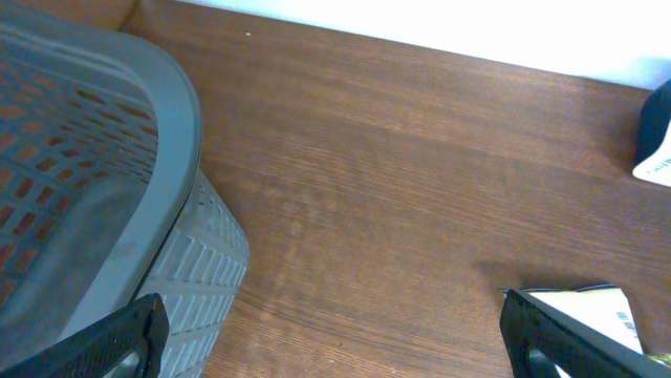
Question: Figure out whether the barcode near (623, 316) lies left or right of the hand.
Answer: For the barcode near (623, 316), it's right.

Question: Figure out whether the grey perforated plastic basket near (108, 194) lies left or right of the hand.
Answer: For the grey perforated plastic basket near (108, 194), it's left.

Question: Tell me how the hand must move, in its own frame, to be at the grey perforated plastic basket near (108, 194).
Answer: The TCP reaches the grey perforated plastic basket near (108, 194) after a tool-frame translation of 28.3 cm to the left, 11.7 cm down and 30.0 cm forward.

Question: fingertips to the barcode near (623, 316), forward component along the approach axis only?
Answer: Estimated 18.7 cm.

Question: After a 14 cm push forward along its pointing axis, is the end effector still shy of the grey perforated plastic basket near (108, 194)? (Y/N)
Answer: Y

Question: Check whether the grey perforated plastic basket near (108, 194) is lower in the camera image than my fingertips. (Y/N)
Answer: N.

